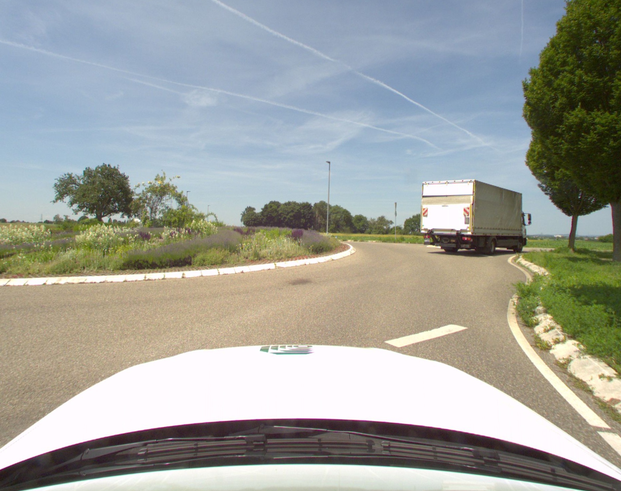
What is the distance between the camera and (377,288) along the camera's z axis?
786 cm

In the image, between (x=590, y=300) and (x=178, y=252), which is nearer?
(x=590, y=300)

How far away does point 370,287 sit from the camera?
25.8 feet

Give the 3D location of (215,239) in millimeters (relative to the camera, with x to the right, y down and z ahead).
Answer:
(-3823, -250, 12468)

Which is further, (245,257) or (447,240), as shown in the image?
(447,240)

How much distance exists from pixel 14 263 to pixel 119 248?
303 centimetres

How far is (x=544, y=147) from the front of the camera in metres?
12.5

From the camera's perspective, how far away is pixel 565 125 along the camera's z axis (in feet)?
34.0

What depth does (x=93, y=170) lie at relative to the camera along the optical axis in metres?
51.4

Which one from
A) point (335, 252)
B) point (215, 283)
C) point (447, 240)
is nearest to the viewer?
point (215, 283)

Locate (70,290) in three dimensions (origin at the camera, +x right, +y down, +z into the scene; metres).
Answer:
(-5.69, 1.06, 7.18)

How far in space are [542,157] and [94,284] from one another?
20.8 m

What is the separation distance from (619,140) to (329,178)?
25636 mm

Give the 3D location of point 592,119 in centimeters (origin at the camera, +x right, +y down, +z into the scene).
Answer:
(807, -361, 988)

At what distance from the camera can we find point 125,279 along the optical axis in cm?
847

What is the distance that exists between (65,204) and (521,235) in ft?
211

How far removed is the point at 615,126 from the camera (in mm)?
9331

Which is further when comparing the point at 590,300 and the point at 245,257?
the point at 245,257

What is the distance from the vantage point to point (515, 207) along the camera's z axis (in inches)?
769

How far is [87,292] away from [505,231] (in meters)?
19.5

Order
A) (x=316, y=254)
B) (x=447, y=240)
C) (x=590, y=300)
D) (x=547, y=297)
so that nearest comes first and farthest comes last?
(x=590, y=300) → (x=547, y=297) → (x=316, y=254) → (x=447, y=240)

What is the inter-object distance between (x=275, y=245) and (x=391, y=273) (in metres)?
5.04

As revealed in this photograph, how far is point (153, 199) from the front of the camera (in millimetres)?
18954
